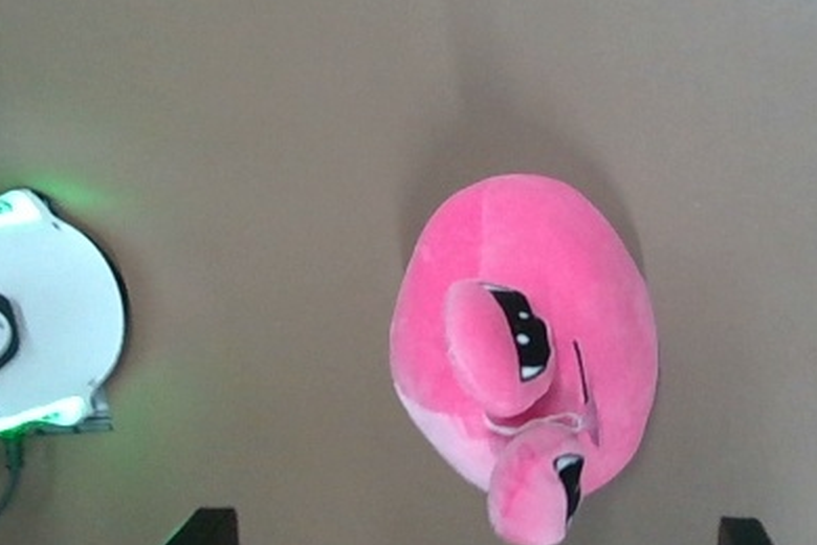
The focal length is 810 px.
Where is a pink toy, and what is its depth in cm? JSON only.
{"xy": [520, 338], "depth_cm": 33.9}
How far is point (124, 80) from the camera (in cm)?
58.3
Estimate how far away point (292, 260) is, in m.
0.567
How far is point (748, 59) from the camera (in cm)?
46.5
